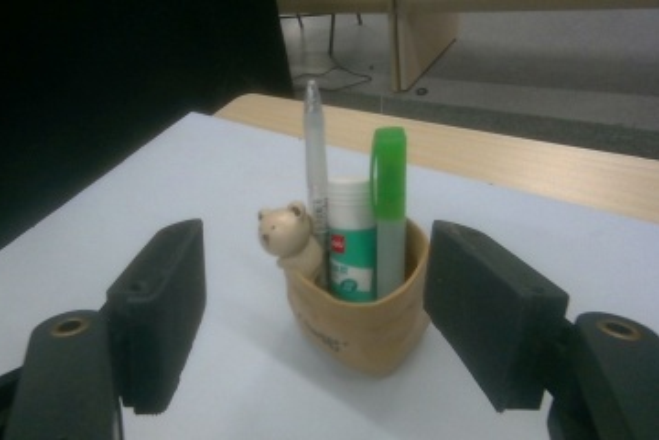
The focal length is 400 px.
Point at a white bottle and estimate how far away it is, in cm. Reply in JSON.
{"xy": [352, 215], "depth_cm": 20.5}
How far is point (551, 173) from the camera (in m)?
0.342
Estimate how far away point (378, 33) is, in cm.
220.9
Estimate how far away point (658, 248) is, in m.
0.249
